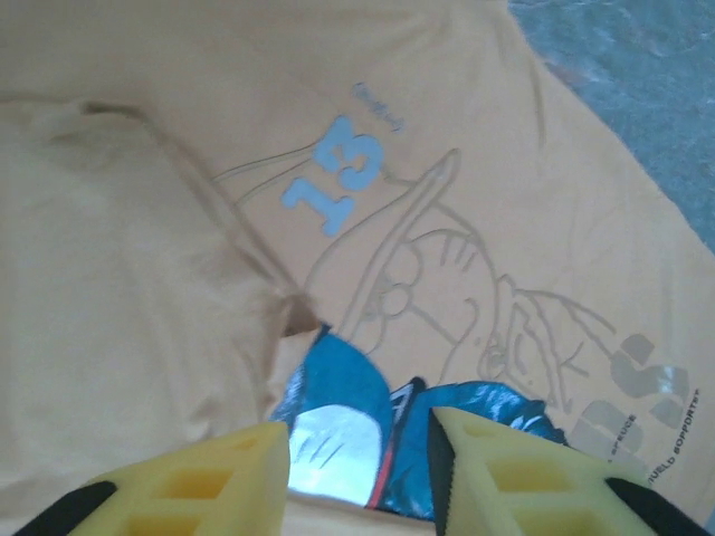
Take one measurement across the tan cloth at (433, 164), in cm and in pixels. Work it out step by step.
Actual size ≈ 15.8 cm
Opposite edges: (320, 314), (525, 43)
Size in pixels = √((525 - 320)² + (314 - 43)²) = 340 px
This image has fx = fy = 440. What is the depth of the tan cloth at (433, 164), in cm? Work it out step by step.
Depth = focal length × actual size / size in pixels = 440 × 15.8 / 340 = 20.4 cm
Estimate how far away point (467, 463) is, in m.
0.06
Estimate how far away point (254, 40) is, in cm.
15.8
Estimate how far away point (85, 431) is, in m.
0.16
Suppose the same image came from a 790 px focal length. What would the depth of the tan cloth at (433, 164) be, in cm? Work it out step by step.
Depth = focal length × actual size / size in pixels = 790 × 15.8 / 340 = 36.7 cm
